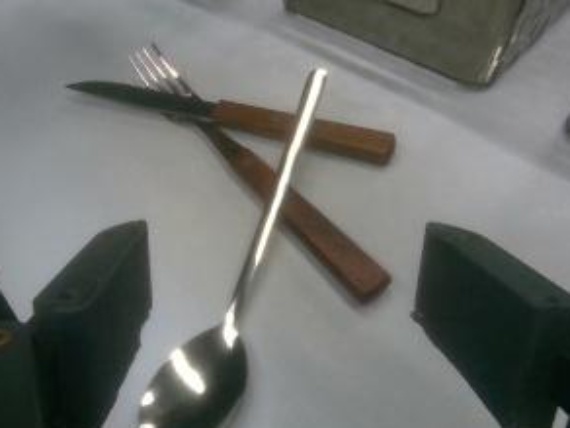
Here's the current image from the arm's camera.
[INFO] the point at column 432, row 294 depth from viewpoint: 0.096 m
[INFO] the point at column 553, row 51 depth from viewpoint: 0.248 m
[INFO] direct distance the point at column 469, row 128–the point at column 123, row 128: 0.190 m
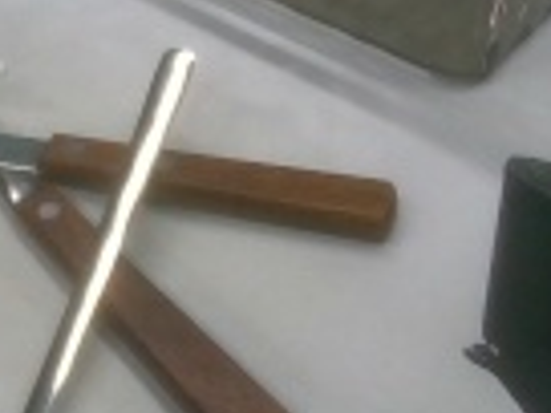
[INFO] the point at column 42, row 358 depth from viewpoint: 0.213 m
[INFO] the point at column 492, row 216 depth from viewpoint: 0.242 m
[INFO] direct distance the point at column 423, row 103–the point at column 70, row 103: 0.108 m
